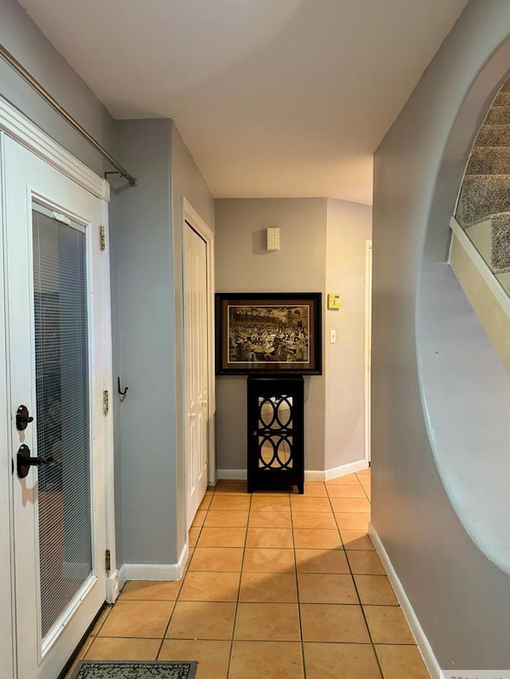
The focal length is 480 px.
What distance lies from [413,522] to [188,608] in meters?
1.11

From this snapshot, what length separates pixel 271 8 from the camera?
1536 millimetres

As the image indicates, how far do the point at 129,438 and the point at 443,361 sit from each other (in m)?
1.54

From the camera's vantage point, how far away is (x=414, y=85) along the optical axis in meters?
2.08

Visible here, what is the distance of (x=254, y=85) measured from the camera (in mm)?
2061

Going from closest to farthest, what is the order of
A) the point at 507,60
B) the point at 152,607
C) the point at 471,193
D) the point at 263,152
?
the point at 507,60 → the point at 471,193 → the point at 152,607 → the point at 263,152

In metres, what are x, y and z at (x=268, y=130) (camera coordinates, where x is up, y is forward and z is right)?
(1.11, 2.55, 0.07)

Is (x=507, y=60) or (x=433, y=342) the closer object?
(x=507, y=60)

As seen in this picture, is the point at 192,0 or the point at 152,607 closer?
the point at 192,0

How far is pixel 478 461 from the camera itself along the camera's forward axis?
1.78 meters

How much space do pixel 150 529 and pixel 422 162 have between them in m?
2.16

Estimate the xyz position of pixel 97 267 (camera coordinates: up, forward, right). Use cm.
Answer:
(32, 214, -71)

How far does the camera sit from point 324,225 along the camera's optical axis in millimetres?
3930

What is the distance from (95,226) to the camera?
7.01 ft

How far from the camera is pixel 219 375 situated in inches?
158

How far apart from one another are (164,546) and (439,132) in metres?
2.27

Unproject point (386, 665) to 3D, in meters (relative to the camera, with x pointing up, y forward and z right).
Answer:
(-1.27, 1.85, 0.51)

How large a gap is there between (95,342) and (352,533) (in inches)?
79.4

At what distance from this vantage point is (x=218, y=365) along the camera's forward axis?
3.97m

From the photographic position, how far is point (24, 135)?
151 centimetres

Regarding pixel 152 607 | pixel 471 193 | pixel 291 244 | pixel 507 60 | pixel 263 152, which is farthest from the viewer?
pixel 291 244

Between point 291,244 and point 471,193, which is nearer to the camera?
point 471,193

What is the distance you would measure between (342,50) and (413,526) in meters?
1.95
